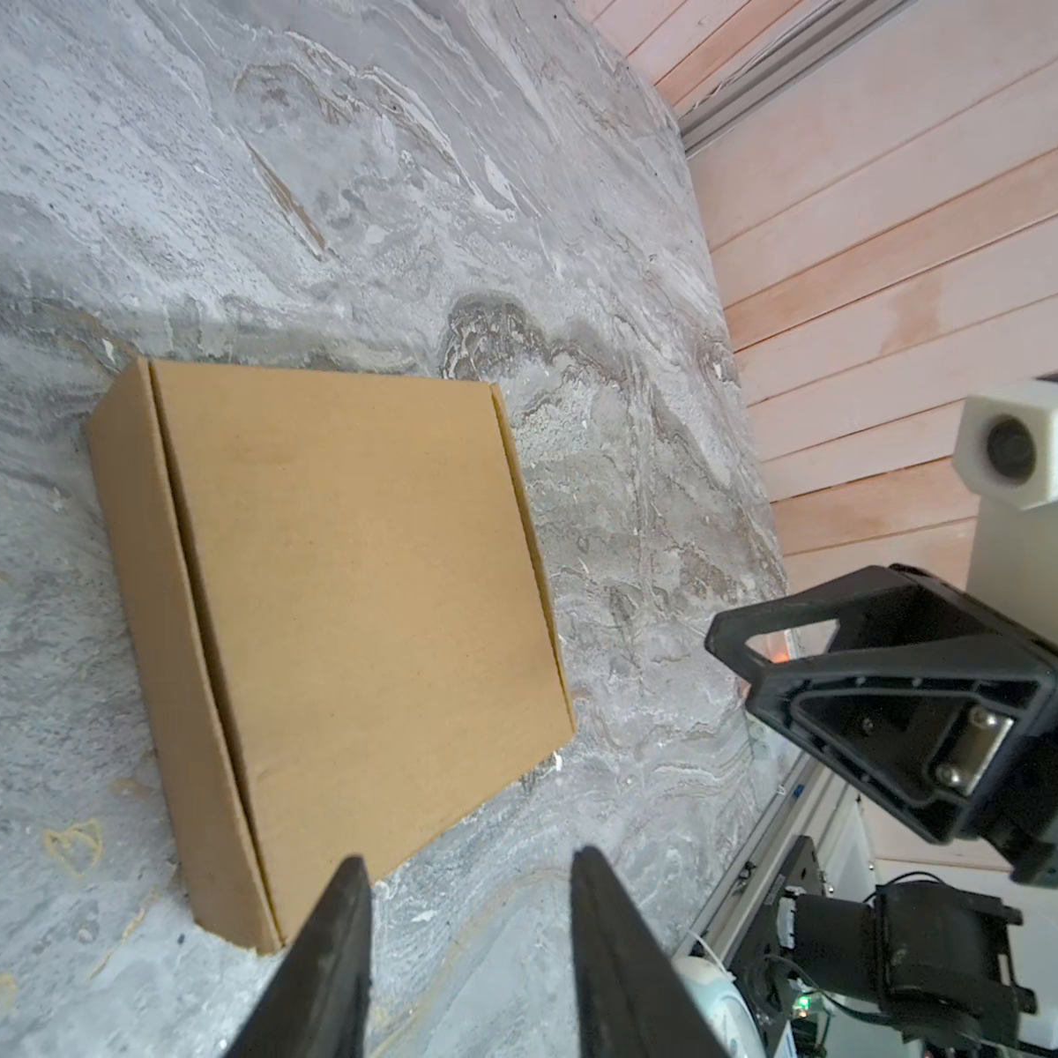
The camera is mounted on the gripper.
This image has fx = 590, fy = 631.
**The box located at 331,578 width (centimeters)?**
15.0 cm

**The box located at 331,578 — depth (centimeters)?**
17.7 cm

